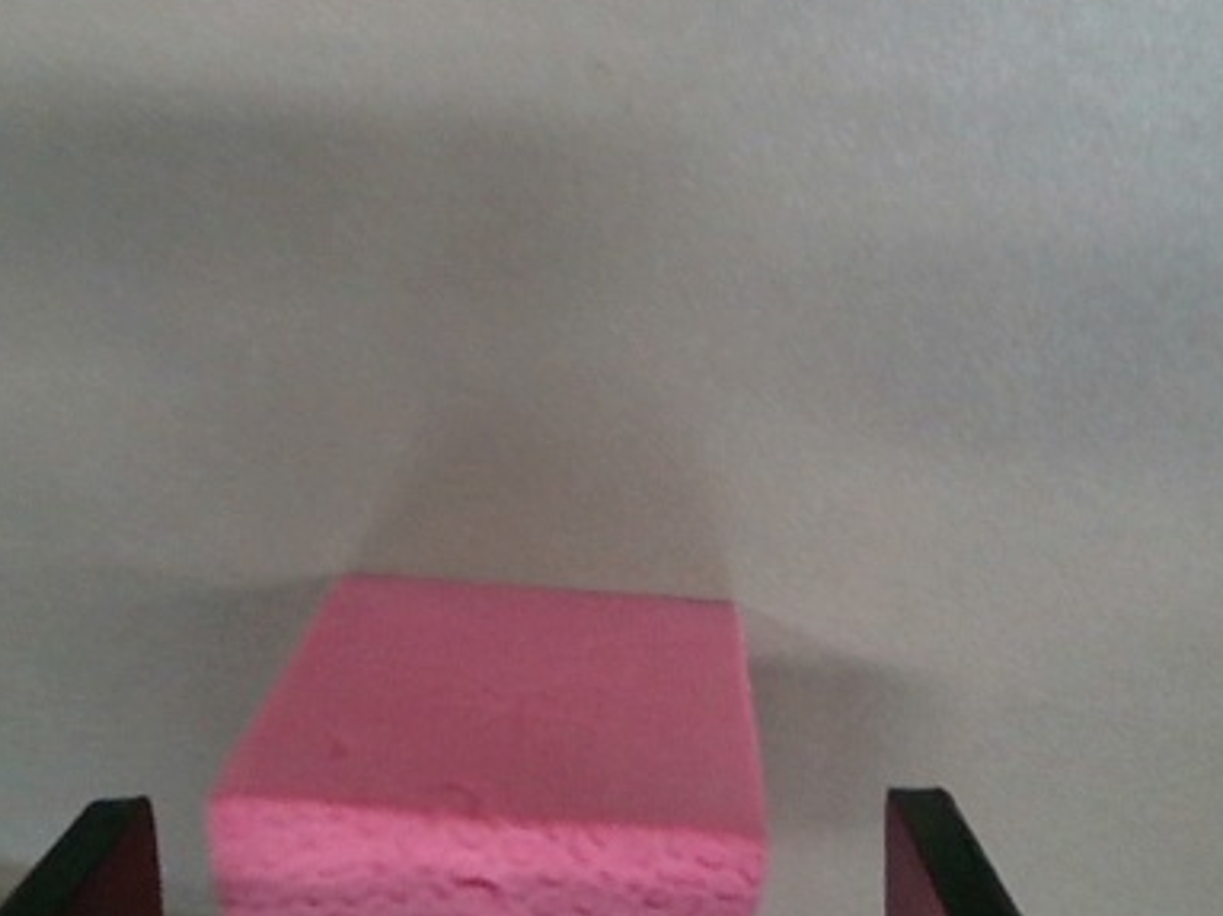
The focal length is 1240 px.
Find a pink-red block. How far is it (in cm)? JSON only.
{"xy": [490, 872], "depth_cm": 12.6}
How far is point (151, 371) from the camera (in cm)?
17.8
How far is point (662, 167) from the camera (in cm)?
16.7
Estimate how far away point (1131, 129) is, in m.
0.163
